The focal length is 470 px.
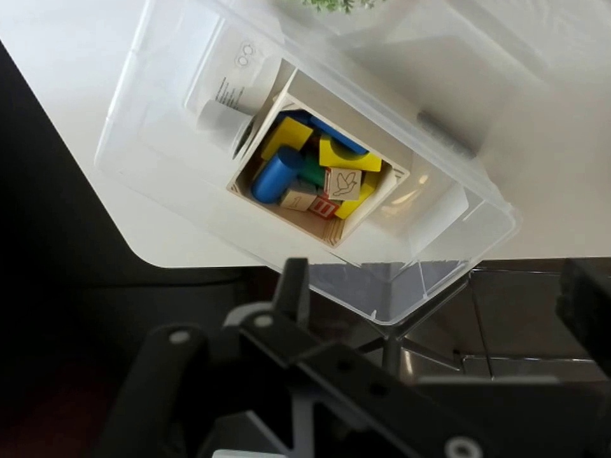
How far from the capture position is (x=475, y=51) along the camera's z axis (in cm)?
40.7

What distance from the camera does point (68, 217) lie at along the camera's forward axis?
1.011 metres

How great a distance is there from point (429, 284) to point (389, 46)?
0.232 metres

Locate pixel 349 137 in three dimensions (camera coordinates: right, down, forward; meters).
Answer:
(0.042, -0.086, 0.440)

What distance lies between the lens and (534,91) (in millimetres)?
419

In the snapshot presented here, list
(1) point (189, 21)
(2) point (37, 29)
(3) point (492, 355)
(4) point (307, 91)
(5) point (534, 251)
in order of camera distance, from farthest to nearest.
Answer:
(3) point (492, 355)
(5) point (534, 251)
(2) point (37, 29)
(1) point (189, 21)
(4) point (307, 91)

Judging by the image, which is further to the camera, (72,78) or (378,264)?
(378,264)

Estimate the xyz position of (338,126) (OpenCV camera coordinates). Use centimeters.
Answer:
(2.9, -8.8, 40.0)

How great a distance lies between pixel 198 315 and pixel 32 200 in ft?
1.372

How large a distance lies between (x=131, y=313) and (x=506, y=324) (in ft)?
4.315

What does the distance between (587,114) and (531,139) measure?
5.3 cm

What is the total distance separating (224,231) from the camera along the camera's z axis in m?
0.470

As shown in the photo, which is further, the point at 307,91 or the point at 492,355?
the point at 492,355

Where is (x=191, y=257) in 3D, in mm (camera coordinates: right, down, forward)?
(-156, 39, 661)

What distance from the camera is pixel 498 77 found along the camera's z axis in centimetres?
41.9

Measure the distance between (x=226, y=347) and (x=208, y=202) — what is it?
375mm

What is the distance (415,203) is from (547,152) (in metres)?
0.145

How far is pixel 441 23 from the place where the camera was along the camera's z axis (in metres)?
0.400

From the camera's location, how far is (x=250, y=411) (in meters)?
0.117

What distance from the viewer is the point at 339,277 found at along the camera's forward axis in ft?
1.759

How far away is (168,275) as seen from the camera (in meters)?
1.056

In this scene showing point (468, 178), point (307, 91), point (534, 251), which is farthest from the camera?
point (534, 251)

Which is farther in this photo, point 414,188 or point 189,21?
point 414,188
